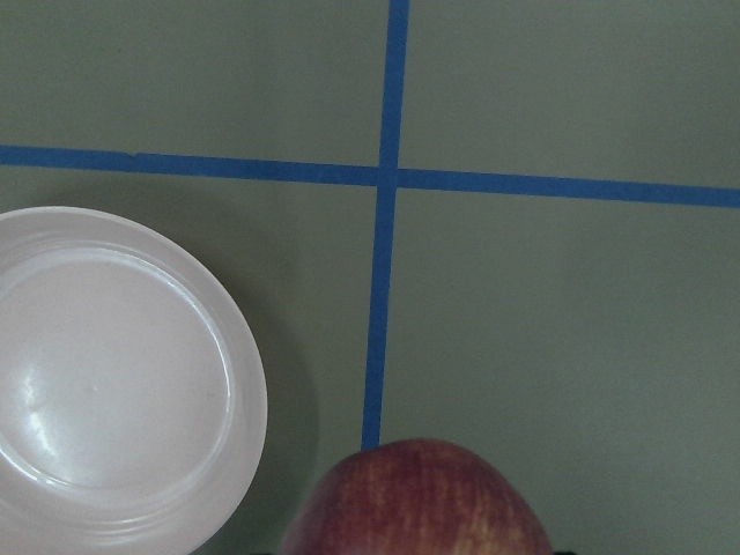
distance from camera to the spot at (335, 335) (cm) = 29.9
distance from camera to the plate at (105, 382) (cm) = 30.0
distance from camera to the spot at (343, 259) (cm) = 29.2
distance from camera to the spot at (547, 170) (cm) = 28.6
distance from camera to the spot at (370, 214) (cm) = 28.8
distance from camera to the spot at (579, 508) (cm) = 31.8
